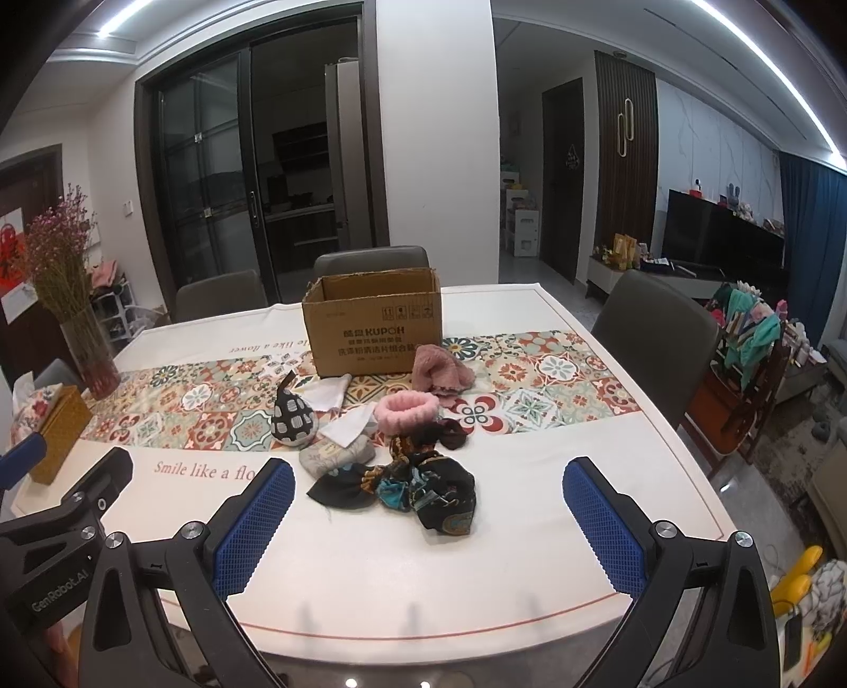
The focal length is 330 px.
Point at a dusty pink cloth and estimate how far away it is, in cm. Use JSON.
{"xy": [439, 369], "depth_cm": 53.1}
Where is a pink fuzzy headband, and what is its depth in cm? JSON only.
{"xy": [406, 410], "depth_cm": 43.6}
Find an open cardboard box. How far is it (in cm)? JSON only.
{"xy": [373, 328], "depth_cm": 53.3}
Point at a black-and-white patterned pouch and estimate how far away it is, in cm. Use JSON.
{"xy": [293, 417], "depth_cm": 43.7}
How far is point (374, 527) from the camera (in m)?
0.341
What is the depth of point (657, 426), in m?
0.431
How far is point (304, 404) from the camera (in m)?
0.481
